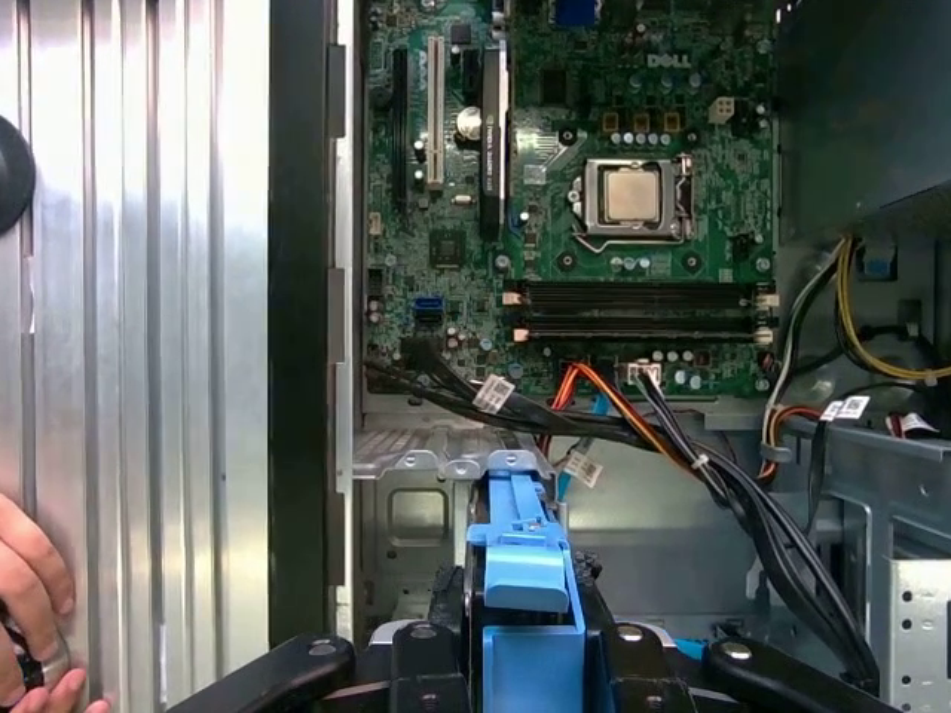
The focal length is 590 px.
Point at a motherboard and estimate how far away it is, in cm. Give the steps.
Pixel: (572, 152)
Edge pixels: (367, 199), (773, 199)
Size in the image = 773 - 367 = 406 px
Actual size ≈ 24.5 cm
Distance = focal length × actual size / size in the image = 590 × 24.5 / 406 = 35.6 cm
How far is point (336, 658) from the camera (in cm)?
10.0
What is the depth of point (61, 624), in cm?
36.5
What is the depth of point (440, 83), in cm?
34.2
